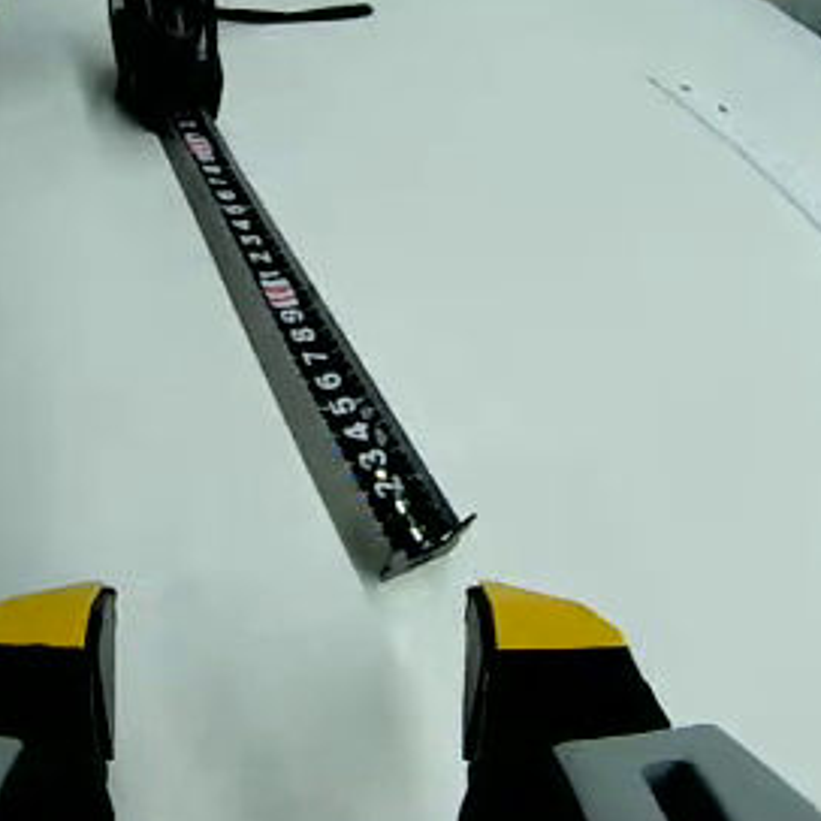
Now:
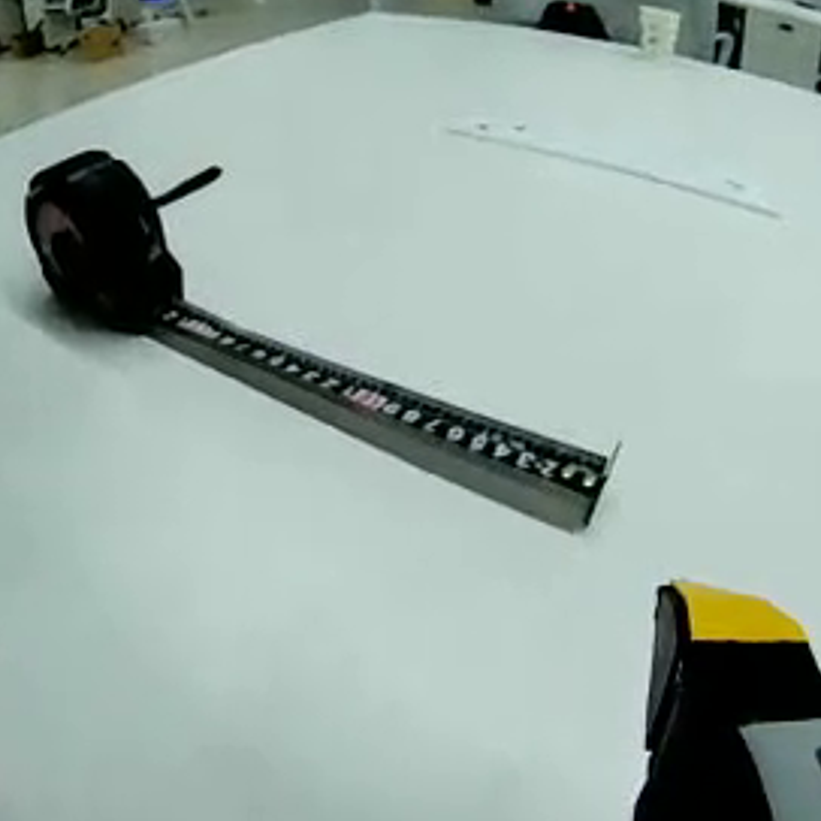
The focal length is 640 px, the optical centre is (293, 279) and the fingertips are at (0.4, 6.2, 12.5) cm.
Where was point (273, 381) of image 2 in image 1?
[218, 226]
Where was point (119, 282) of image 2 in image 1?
[151, 70]
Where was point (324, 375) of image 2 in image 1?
[264, 246]
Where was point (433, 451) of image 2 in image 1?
[295, 386]
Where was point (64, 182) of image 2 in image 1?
out of view
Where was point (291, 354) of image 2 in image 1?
[254, 209]
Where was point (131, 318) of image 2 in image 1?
[145, 108]
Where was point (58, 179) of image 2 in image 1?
out of view
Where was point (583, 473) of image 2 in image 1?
[418, 519]
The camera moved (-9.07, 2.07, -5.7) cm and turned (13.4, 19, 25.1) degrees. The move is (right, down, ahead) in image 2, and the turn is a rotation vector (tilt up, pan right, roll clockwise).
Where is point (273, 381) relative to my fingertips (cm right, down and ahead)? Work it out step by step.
Match in image 1: (218, 226)
Lens distortion: small
With the camera's turn undone = (218, 226) rotated by (-13.4, -19, -25.1) degrees = (6, 467)
Shift in x = 6 - 273 = -267 px
Pixels from centre = 6 - 293 = -287 px
Depth = (focal length * move right - pixels from centre * move ahead) / shift = (640 * (-9.07) - (-287) * (-5.7)) / (-267) = (-5804.8 - 1635.9) / (-267) = -7440.7 / (-267) = 27.9 cm
Right of the camera = (x - centre x) * depth / focal length = (273 - 293) * 27.9 / 640 = -0.9 cm
Down from the camera = (y - centre y) * depth / focal length = (381 - 279) * 27.9 / 640 = 4.4 cm
Offset = (right, down, depth) - fingertips = (-0.9, 4.4, 27.9) - (0.4, 6.2, 12.5) = (-1.3, -1.8, 15.4) cm
Is that point where the fingertips would close? no
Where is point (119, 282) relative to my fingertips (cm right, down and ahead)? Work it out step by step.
Match in image 1: (151, 70)
Lens distortion: small
With the camera's turn undone = (151, 70) rotated by (-13.4, -19, -25.1) degrees = (-138, 341)
Shift in x = -138 - 119 = -257 px
Pixels from centre = -138 - 293 = -431 px
Depth = (focal length * move right - pixels from centre * move ahead) / shift = (640 * (-9.07) - (-431) * (-5.7)) / (-257) = (-5804.8 - 2456.7) / (-257) = -8261.5 / (-257) = 32.1 cm
Right of the camera ~ -9.0 cm
Down from the camera ~ 0.1 cm
Offset = (right, down, depth) - fingertips = (-9.0, 0.1, 32.1) - (0.4, 6.2, 12.5) = (-9.4, -6.1, 19.6) cm
Is that point where the fingertips would close? no
